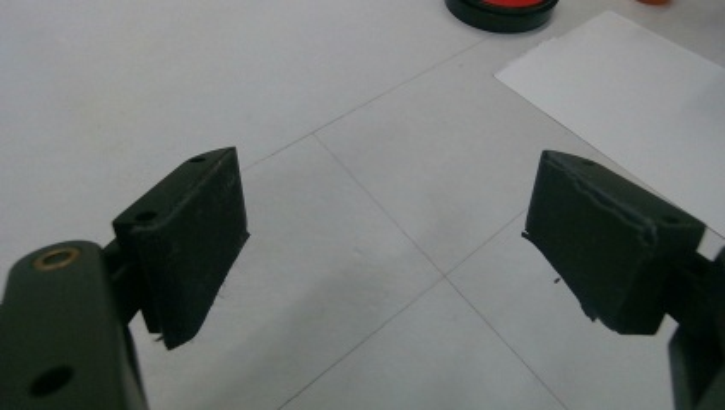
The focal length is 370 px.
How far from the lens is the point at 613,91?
19.8 centimetres

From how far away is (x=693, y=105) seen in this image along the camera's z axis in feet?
0.632

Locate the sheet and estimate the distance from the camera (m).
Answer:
[633,94], 0.197 m

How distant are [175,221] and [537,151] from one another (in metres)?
0.162

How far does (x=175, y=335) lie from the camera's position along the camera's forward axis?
7.4 cm

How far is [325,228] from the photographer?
154mm

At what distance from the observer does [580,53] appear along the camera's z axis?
214 millimetres

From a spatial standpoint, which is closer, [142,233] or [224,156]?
[142,233]

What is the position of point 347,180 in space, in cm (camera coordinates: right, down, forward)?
(-0.7, -1.1, 16.7)

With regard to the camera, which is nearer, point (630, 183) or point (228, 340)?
point (630, 183)

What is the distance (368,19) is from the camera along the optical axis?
231 millimetres

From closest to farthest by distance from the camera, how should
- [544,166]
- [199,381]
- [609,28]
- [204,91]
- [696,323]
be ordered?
[696,323], [544,166], [199,381], [204,91], [609,28]

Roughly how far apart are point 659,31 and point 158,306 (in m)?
0.298

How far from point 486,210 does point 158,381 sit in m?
0.138

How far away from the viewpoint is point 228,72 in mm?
204

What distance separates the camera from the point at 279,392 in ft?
0.398

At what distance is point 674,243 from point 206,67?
0.217 metres

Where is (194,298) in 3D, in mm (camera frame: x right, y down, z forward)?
(-35, 19, 77)
